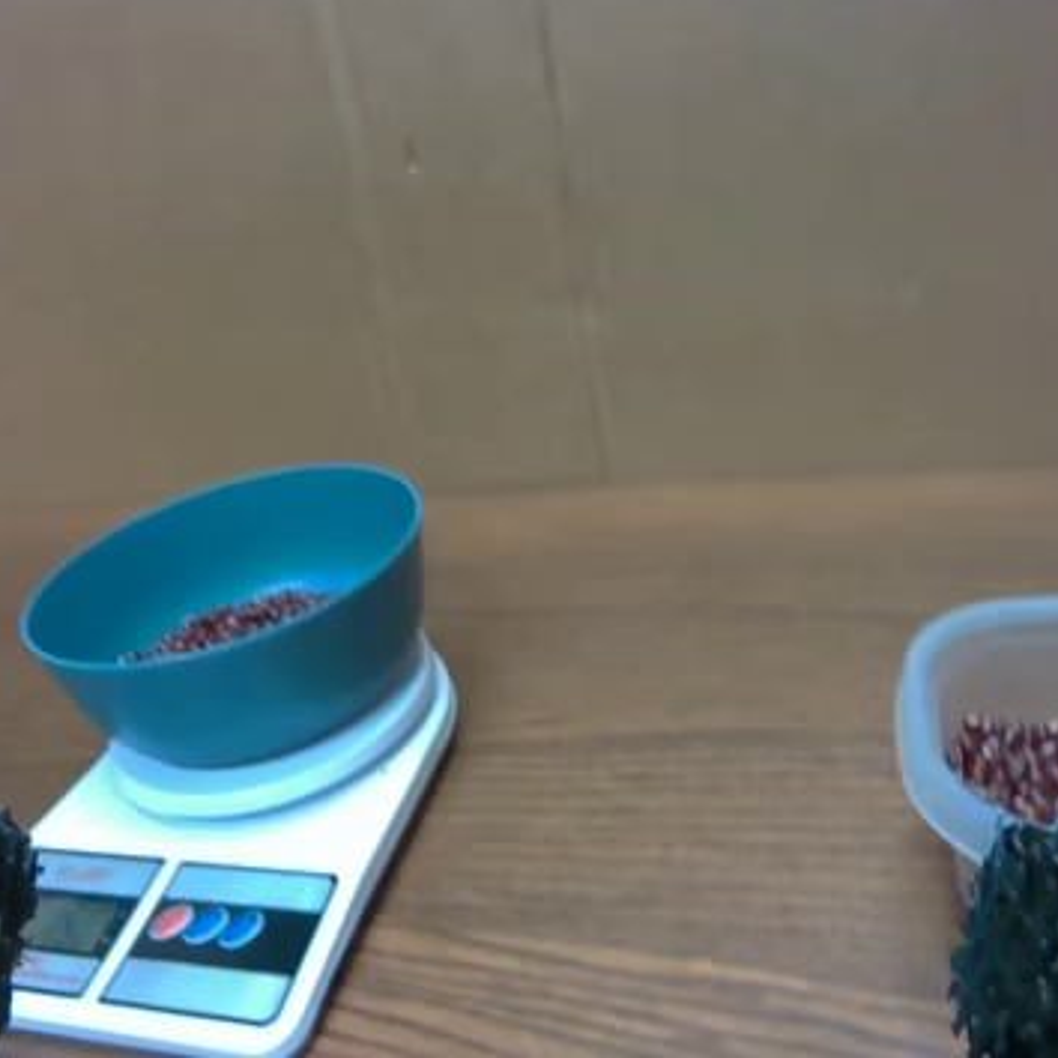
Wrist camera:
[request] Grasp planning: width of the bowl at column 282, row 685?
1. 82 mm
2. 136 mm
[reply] 2. 136 mm
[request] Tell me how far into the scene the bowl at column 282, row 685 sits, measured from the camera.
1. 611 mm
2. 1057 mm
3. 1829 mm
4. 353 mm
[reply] 4. 353 mm
